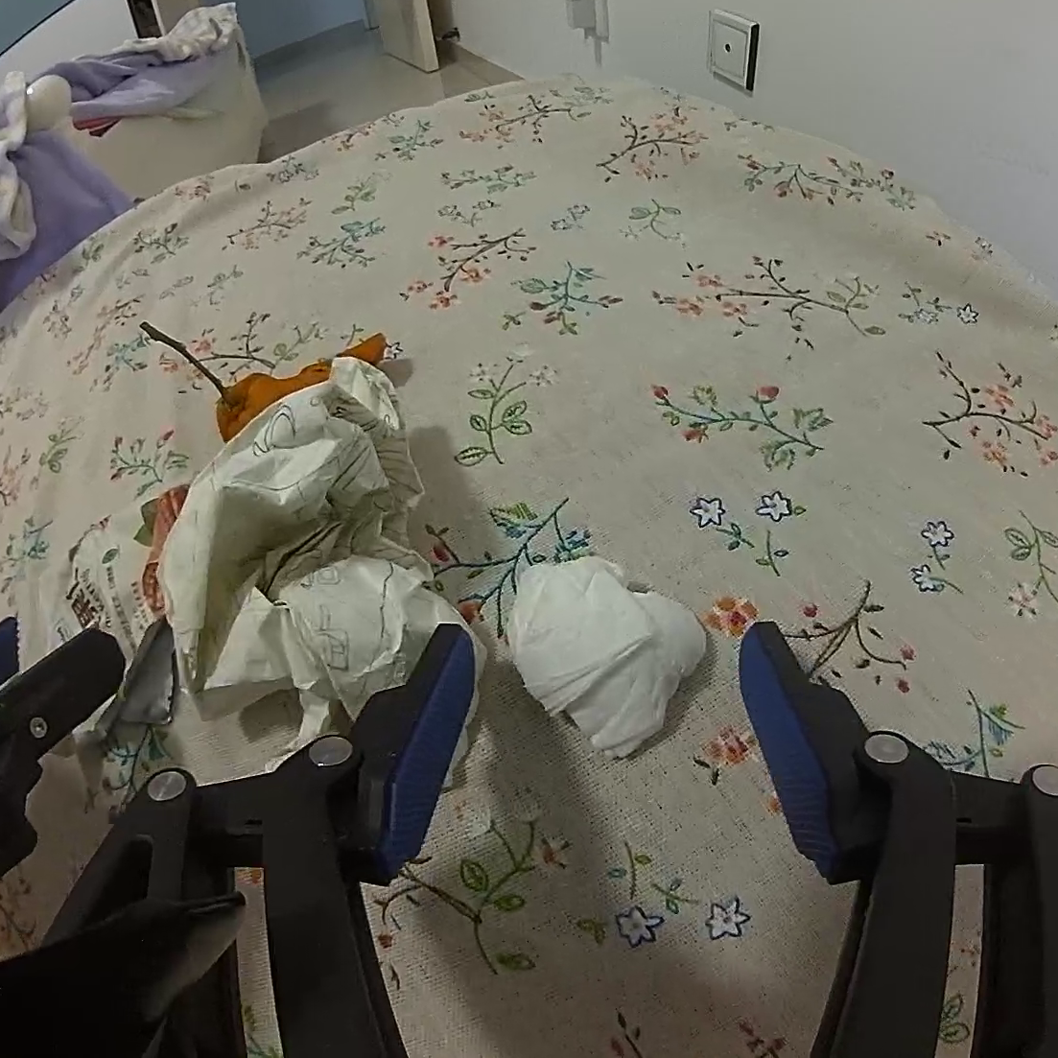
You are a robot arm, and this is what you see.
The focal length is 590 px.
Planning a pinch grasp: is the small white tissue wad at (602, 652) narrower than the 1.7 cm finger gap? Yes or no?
No.
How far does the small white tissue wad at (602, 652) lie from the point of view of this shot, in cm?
11.4 cm from the camera.
